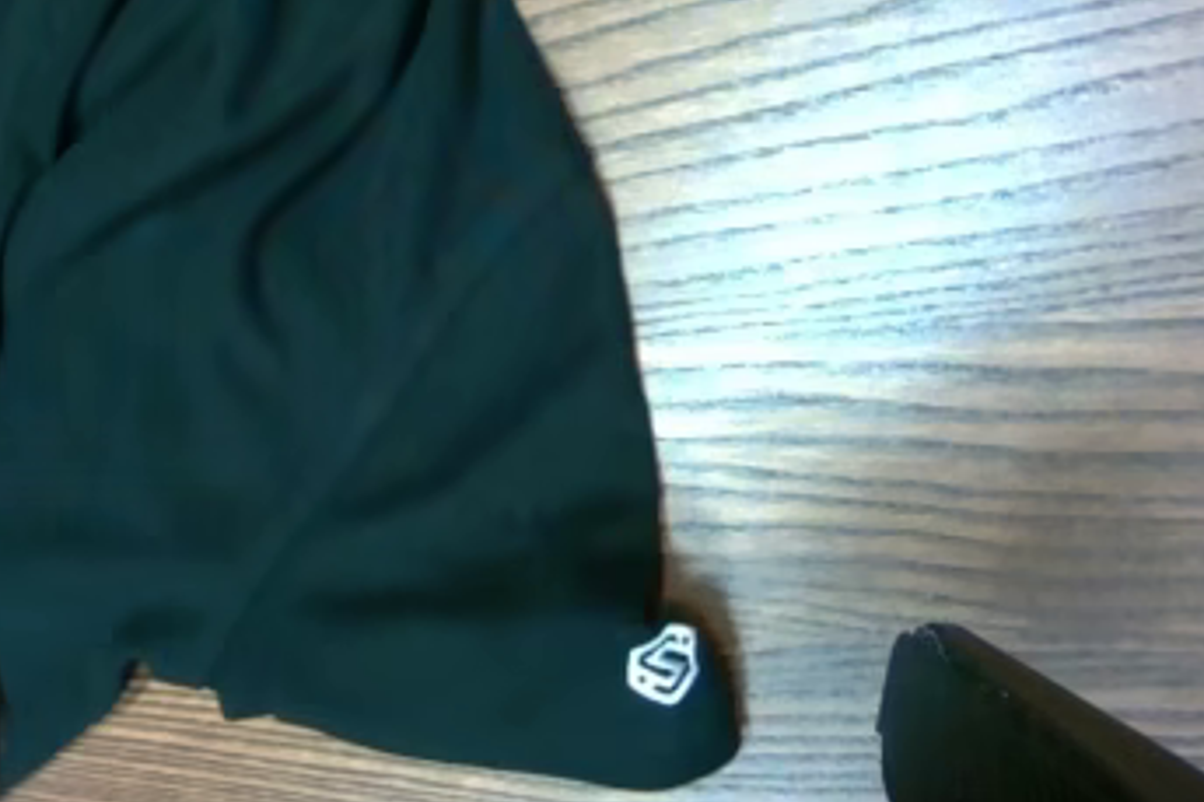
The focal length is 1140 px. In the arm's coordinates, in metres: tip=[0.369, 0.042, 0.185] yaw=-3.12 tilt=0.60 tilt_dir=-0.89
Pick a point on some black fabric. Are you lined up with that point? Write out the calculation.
Black fabric: at (141, 379)
Where the gripper would land if lowered straight down: (750, 434)
Gap right in the image ≈ -0.181 m
Gap up in the image ≈ 0.008 m
Image right, in the arm's axes = (cos(yaw), sin(yaw)) = (cos(-3.12), sin(-3.12)) = (-1.000, -0.022)
Image up, in the arm's axes = (-sin(yaw), cos(yaw)) = (0.022, -1.000)
Move = gap right × image right + gap up × image up = -0.181 × (-1.000, -0.022) + 0.008 × (0.022, -1.000) = (0.181, -0.004) m
Target = tip + move = (0.369, 0.042) + (0.181, -0.004) = (0.550, 0.038) m
Length of the move = √(0.181² + (-0.004)²) = 0.181 m
Lined up (within 0.02 m)? 0.181 ≥ 0.02, so no
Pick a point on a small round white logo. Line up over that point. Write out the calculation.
Small round white logo: at (663, 660)
Where the gripper would land if lowered straight down: (750, 434)
Gap right in the image ≈ -0.020 m
Gap up in the image ≈ -0.055 m
Image right, in the arm's axes = (cos(yaw), sin(yaw)) = (cos(-3.12), sin(-3.12)) = (-1.000, -0.022)
Image up, in the arm's axes = (-sin(yaw), cos(yaw)) = (0.022, -1.000)
Move = gap right × image right + gap up × image up = -0.020 × (-1.000, -0.022) + (-0.055) × (0.022, -1.000) = (0.019, 0.055) m
Target = tip + move = (0.369, 0.042) + (0.019, 0.055) = (0.388, 0.097) m
Length of the move = √(0.019² + 0.055²) = 0.058 m
Already lined up (within 0.02 m)? 0.058 ≥ 0.02, so no
